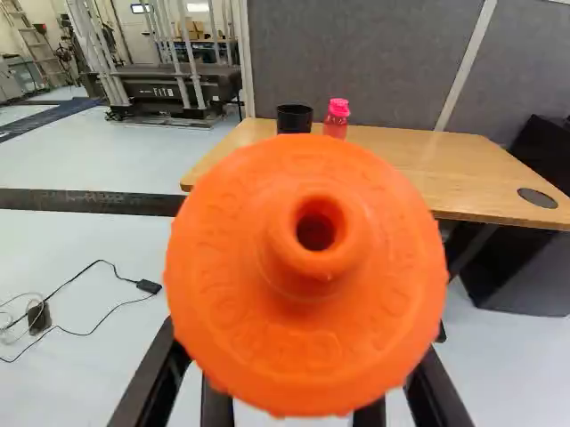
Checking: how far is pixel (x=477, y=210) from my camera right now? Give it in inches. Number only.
19.9
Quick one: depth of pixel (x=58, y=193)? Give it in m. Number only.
1.713
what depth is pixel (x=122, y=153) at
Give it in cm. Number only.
232.9
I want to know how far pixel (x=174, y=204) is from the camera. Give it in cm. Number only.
165.5
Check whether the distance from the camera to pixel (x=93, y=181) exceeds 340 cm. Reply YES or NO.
NO.
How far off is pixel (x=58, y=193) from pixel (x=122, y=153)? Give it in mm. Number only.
810
